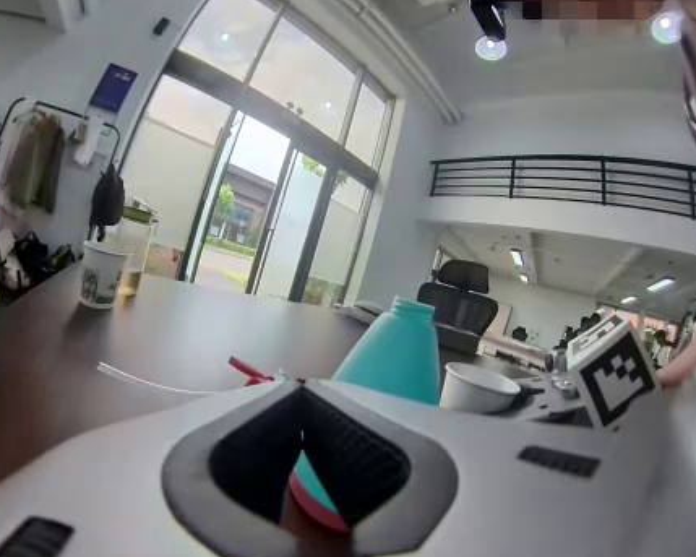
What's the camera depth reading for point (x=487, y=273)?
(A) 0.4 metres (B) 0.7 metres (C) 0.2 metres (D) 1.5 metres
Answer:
(D)
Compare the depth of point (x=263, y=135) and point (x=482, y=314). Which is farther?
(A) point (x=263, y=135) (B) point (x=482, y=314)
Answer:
(A)
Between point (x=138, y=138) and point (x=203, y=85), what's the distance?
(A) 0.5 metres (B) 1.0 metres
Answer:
(B)
